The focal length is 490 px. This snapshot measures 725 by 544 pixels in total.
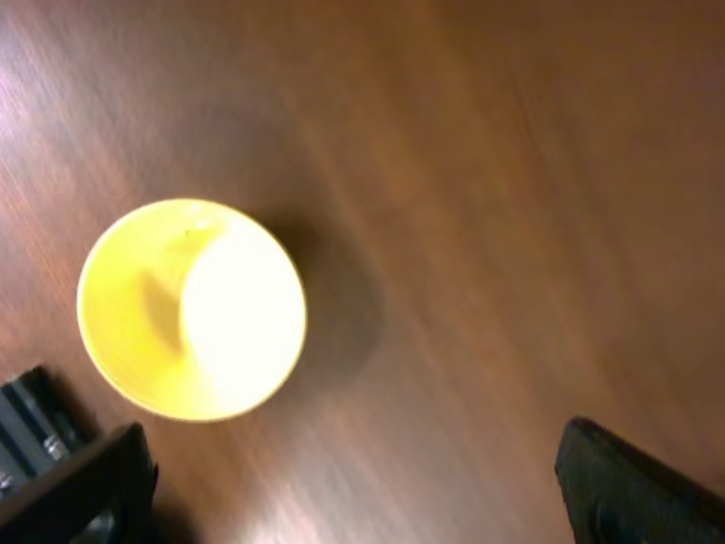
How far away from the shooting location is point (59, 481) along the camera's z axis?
0.225 feet

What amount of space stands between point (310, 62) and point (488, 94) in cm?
10.7

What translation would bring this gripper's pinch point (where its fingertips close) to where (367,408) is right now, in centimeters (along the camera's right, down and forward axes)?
(0.5, 5.6, 22.9)

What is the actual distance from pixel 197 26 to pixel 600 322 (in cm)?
30.6

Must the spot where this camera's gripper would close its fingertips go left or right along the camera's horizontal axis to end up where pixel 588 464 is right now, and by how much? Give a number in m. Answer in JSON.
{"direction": "right", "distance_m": 0.040}

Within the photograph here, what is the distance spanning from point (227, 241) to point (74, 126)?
0.113 meters

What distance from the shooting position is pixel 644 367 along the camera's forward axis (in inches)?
12.64

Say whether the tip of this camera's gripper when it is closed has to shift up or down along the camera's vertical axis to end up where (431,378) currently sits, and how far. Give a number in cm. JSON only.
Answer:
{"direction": "down", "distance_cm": 3.6}

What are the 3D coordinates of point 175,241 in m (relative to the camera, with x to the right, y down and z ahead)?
(-0.113, -0.019, 0.297)

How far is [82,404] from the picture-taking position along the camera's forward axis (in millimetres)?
322

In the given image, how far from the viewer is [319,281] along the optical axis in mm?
309

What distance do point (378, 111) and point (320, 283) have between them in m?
0.110

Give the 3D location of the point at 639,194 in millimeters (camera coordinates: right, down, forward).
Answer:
(171, -48, 302)

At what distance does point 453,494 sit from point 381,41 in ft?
0.971

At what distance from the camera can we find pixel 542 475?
33.4 cm

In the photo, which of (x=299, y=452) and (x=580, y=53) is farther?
(x=299, y=452)

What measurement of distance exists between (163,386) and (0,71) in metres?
0.208

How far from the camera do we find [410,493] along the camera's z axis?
33.5 centimetres

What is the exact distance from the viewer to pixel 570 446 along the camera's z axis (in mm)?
92

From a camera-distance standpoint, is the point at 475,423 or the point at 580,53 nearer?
the point at 580,53

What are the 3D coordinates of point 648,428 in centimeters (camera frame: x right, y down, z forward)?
(19.3, 10.6, 32.9)

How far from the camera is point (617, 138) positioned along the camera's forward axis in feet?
0.970

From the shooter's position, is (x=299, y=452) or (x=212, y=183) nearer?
(x=212, y=183)

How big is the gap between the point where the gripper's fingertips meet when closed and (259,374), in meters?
0.212

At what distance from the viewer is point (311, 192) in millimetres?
299
